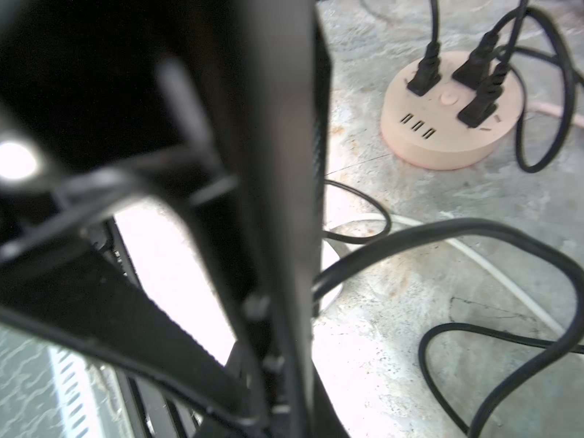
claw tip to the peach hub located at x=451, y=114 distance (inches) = 9.8
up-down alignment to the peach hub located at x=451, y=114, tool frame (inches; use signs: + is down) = -2.6
